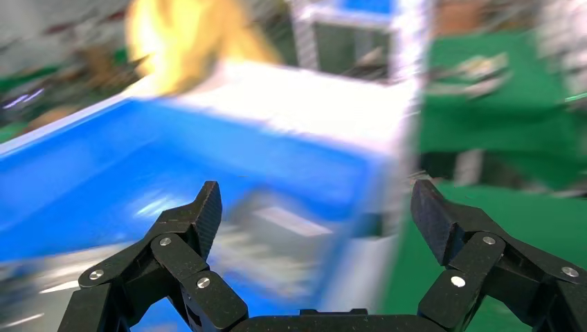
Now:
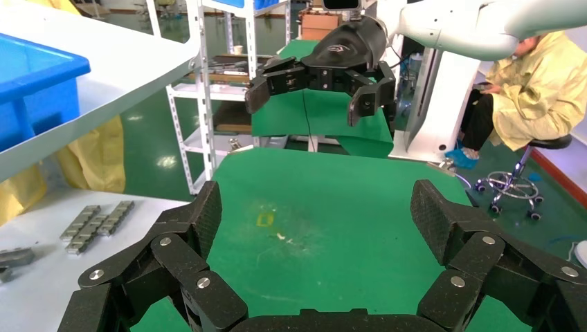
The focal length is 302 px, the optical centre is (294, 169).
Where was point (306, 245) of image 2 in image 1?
out of view
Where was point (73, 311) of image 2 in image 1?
on the gripper
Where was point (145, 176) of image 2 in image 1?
hidden
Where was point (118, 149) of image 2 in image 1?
hidden
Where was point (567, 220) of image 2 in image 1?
out of view
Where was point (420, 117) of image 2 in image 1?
out of view
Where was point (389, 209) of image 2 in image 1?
out of view
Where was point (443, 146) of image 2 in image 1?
out of view
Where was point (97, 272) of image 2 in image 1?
on the gripper
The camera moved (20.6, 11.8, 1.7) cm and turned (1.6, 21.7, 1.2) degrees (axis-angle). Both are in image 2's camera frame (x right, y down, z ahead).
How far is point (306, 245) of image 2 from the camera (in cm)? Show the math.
In image 1: out of view, so can't triangulate
Depth by eye ≈ 55.3 cm
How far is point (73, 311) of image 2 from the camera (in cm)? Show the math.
In image 1: it moves with the camera, so can't triangulate
Depth by eye ≈ 7.9 cm
